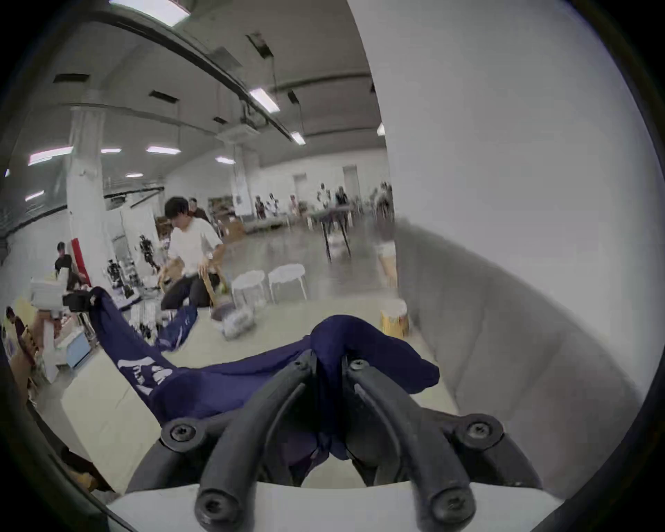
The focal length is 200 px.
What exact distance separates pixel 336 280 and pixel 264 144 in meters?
6.867

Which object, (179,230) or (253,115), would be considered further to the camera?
(253,115)

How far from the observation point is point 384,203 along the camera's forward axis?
243.78 inches

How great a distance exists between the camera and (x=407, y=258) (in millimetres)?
735

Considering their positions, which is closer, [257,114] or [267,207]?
[257,114]

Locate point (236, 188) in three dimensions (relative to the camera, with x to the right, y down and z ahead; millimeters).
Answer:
(-3873, -3141, 6924)

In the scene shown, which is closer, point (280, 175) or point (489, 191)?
point (489, 191)

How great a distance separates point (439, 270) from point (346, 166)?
7168 millimetres

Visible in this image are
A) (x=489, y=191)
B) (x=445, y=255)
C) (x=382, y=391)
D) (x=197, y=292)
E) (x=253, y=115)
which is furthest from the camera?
(x=253, y=115)

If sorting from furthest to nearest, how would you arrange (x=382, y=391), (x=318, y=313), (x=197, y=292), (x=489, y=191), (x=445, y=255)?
1. (x=197, y=292)
2. (x=318, y=313)
3. (x=445, y=255)
4. (x=489, y=191)
5. (x=382, y=391)

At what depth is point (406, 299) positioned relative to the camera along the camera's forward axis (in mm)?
804

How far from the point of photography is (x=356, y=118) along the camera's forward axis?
607.2 centimetres

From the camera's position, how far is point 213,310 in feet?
3.044

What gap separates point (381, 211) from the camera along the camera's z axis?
6282 mm

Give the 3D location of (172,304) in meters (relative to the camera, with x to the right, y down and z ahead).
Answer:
(-1.245, 0.297, 1.189)

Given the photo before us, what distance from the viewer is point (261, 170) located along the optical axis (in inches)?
267.47

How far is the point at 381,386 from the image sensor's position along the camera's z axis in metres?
0.068

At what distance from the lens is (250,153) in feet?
21.576

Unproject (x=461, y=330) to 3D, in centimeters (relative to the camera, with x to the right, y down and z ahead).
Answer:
(29.3, 14.4, 37.2)

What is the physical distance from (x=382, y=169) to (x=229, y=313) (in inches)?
281.93

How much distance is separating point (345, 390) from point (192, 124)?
7.926 metres

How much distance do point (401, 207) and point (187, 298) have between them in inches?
67.39

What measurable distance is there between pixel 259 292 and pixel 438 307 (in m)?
1.301
